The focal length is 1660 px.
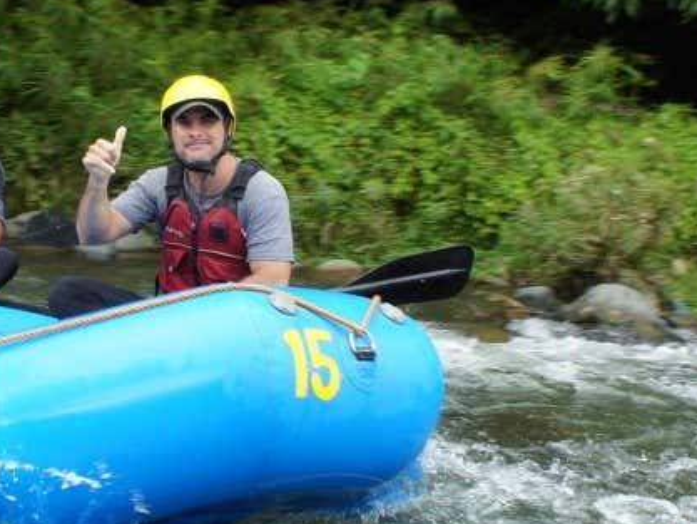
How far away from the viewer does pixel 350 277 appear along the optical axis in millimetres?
8231

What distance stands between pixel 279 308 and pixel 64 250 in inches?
193

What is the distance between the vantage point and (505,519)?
4.49m

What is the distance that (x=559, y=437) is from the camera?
5.40 meters

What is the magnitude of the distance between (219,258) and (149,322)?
936mm

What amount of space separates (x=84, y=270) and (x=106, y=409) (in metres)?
4.52

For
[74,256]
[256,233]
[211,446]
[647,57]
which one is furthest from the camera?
[647,57]

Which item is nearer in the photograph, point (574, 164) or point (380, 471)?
point (380, 471)

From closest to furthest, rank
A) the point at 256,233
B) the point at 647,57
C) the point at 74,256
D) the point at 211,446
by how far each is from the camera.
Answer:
the point at 211,446 < the point at 256,233 < the point at 74,256 < the point at 647,57

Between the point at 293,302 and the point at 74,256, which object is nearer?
the point at 293,302

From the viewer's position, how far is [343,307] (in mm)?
4075

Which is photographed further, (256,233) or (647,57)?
(647,57)

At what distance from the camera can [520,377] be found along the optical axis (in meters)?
6.23

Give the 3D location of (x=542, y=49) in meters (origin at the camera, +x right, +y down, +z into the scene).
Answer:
(1.22, -1.35, 10.71)

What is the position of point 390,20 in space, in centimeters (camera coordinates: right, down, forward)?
(26, -150, 1037)

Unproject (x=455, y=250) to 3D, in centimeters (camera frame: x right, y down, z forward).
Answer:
(27, -3, 435)

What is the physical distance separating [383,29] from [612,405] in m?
4.81

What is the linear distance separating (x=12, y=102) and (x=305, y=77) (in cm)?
175

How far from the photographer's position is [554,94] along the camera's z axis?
9.87 meters

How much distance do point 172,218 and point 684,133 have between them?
4873mm

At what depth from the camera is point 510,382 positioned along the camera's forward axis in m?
6.15

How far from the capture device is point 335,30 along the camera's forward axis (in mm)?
10198

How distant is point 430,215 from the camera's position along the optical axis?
8559 millimetres
